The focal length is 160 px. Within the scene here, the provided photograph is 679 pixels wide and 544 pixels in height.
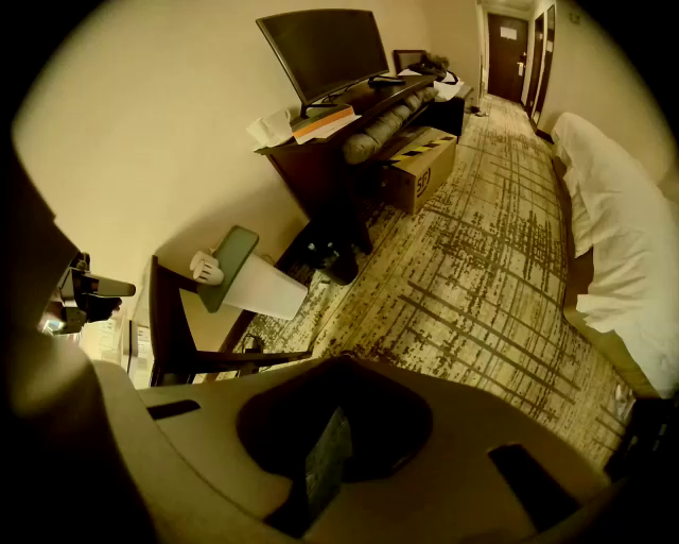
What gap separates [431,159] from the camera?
0.701m

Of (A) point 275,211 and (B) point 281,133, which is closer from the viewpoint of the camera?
(B) point 281,133

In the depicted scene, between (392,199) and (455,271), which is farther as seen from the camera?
(392,199)

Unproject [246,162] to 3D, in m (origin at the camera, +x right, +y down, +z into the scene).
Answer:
(-0.438, -0.515, 0.583)

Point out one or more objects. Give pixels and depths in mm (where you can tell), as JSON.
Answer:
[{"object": "cardboard box", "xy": [419, 164], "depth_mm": 709}, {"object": "television", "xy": [325, 48]}]

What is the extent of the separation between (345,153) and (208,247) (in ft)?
2.404

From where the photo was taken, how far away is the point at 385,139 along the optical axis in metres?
0.435

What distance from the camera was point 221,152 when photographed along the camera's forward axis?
479 mm

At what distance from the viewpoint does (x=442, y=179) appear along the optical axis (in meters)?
0.919

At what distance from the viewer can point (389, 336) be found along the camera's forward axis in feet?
2.690

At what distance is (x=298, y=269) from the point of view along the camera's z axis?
1137 mm

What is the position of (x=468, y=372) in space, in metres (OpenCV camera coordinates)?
(0.664, 0.517, 0.627)

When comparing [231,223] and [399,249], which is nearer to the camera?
[231,223]

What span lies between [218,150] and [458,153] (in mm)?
1691

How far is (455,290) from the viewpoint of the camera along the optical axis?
77.1cm

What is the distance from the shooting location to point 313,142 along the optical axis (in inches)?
14.77

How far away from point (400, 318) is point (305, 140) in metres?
0.886

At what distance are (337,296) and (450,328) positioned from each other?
2.189 ft
